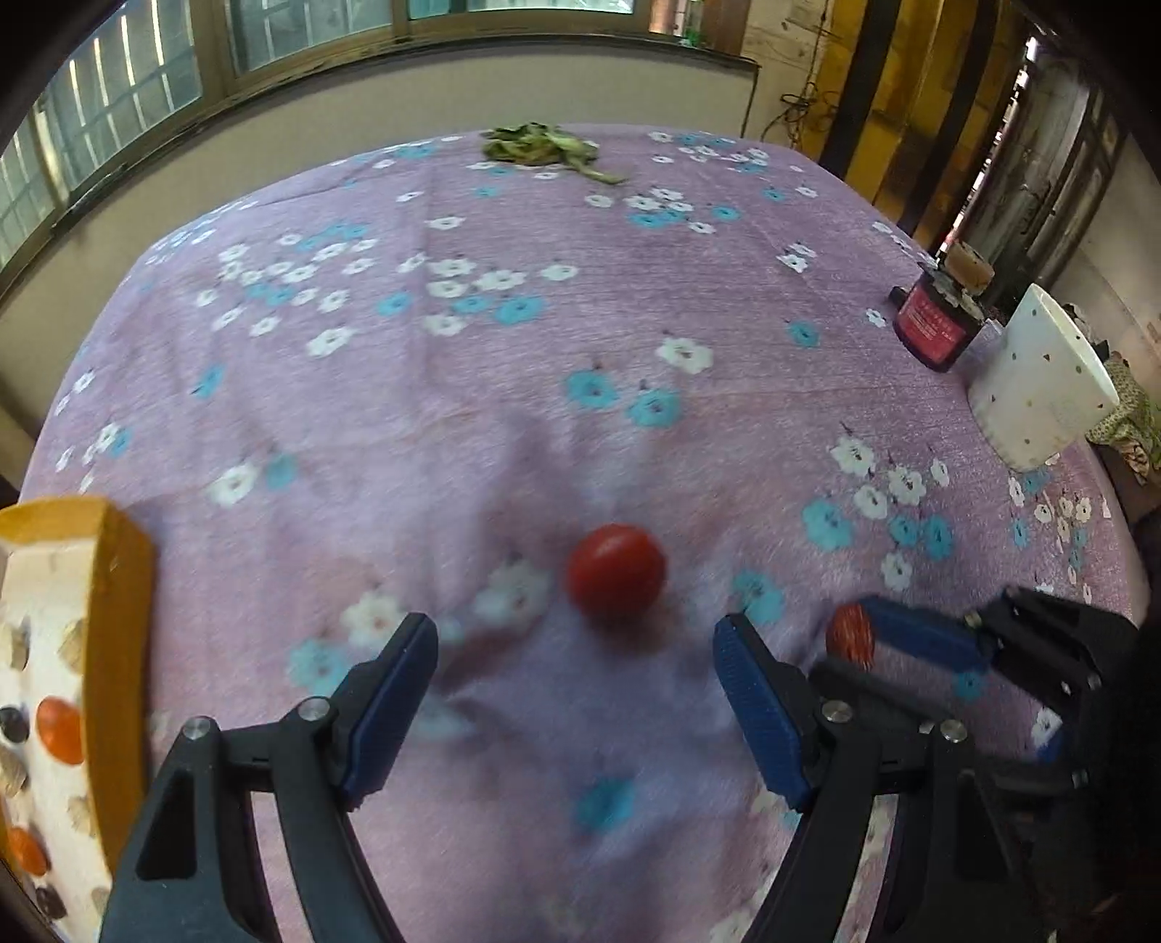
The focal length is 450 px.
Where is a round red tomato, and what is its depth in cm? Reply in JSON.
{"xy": [616, 573], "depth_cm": 12.6}
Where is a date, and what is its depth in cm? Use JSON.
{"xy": [848, 638], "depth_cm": 12.4}
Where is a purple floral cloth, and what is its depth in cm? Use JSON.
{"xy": [508, 348], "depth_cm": 19.9}
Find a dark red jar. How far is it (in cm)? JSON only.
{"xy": [936, 326], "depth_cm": 20.3}
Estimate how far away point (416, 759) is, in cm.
11.9
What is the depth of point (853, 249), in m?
0.289
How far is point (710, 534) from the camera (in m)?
0.160
